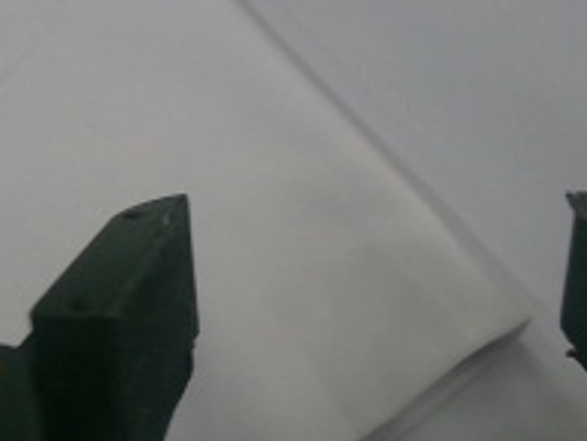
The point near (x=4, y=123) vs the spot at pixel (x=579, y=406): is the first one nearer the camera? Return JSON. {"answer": false}
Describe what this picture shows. Two dark gripper fingers are held over a flat, pale, folded sheet of material with a corner pointing to the lower right, lying on a similarly pale surface.
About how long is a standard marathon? About 42.2 kilometres
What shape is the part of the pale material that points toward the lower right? It is a corner, with two fairly straight edges meeting at a point.
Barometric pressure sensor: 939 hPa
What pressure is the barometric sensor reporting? 939 hPa
